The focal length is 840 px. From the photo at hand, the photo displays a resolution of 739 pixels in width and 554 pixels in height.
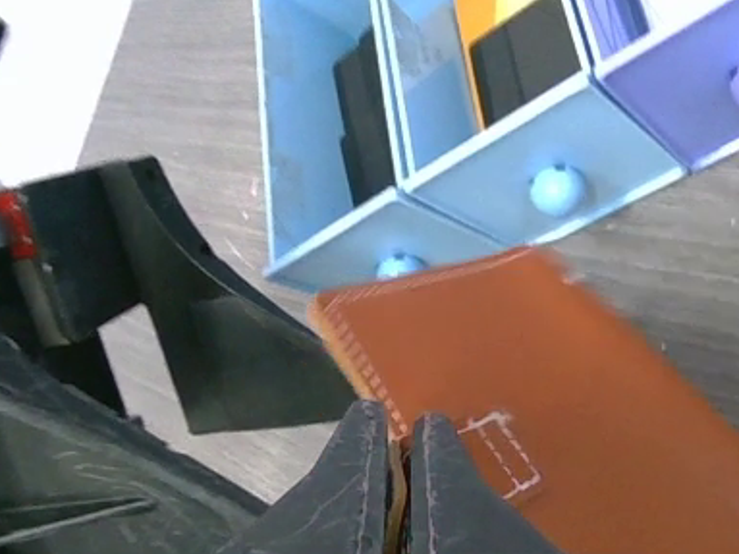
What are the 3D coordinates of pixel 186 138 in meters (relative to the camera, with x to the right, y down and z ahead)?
(-0.119, -0.090, 0.563)

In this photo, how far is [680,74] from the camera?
252 millimetres

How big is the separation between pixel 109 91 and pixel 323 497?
0.62 meters

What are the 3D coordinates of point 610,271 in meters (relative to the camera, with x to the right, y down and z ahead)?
(0.093, -0.002, 0.315)

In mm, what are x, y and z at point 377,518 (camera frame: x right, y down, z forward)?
(1, 27, 93)

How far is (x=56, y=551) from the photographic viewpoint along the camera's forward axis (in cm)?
20.5

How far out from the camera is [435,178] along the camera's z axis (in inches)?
11.28

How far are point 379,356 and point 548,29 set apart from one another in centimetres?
21.1

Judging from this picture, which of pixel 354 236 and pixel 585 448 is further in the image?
pixel 354 236

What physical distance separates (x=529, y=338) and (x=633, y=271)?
0.12 metres

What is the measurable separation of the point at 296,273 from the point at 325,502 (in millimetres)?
239

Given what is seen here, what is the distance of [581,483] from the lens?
166 millimetres

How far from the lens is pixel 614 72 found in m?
0.25

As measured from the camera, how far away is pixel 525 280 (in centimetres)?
21.9

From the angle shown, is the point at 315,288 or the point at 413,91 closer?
the point at 413,91

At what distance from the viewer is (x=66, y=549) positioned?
20.5cm

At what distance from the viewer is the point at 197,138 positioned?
0.55 meters

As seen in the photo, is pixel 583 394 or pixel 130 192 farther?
pixel 130 192

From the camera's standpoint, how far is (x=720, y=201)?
0.29 metres

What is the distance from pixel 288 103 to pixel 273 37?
0.04 meters

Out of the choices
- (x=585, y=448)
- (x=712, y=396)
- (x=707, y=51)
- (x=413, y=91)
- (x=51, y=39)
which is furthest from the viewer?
(x=51, y=39)

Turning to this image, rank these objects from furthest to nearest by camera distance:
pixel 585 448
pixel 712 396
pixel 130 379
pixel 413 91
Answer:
1. pixel 130 379
2. pixel 413 91
3. pixel 712 396
4. pixel 585 448

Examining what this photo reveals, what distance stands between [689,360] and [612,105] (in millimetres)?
92
